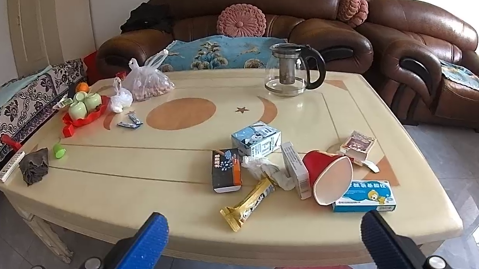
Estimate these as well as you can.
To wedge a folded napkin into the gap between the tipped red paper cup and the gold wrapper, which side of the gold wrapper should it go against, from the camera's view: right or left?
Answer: right
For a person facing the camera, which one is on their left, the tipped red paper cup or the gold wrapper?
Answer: the tipped red paper cup
